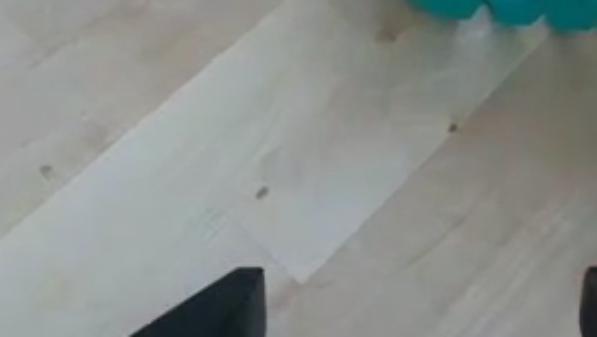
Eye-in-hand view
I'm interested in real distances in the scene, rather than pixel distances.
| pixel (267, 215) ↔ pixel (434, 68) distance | 9.7cm |
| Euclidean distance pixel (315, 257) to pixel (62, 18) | 14.7cm |
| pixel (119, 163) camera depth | 28.8cm |
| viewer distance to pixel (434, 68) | 30.6cm |
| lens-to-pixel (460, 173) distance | 29.0cm |
